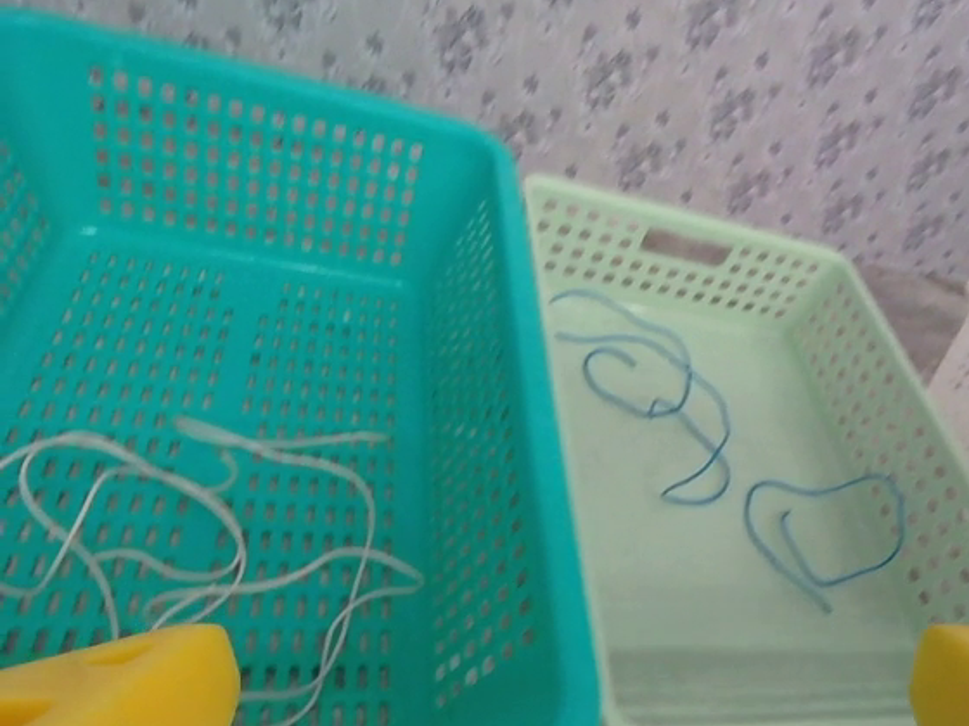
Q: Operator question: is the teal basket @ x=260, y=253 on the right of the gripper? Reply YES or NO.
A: NO
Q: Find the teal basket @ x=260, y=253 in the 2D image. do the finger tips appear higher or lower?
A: In the 2D image, the finger tips appear lower than the teal basket @ x=260, y=253.
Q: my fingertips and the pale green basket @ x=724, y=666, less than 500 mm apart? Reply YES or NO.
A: YES
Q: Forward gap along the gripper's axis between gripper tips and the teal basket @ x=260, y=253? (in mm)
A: Still 332 mm.
